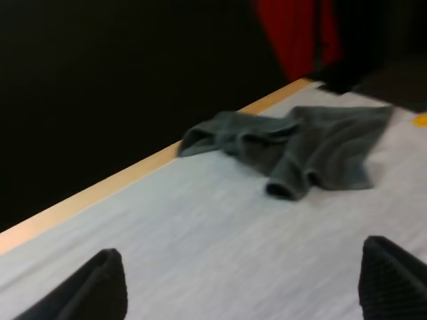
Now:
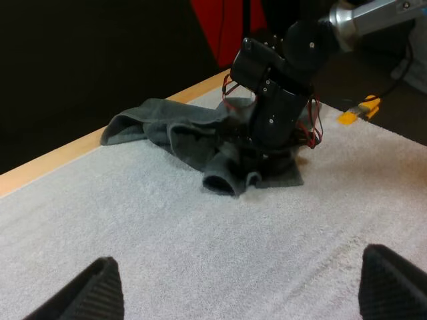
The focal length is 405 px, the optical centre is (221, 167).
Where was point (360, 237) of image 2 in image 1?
out of view
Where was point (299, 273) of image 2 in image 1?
hidden
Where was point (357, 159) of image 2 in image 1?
out of view
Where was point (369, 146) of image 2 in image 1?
out of view
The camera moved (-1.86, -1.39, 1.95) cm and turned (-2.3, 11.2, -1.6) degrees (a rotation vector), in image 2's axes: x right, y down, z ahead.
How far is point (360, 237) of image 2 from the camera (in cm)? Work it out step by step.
Match in image 1: out of view, so can't triangulate
Estimated depth ≈ 49.9 cm
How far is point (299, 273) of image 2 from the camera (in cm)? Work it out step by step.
Match in image 1: hidden, so can't triangulate
Estimated depth ≈ 45.6 cm
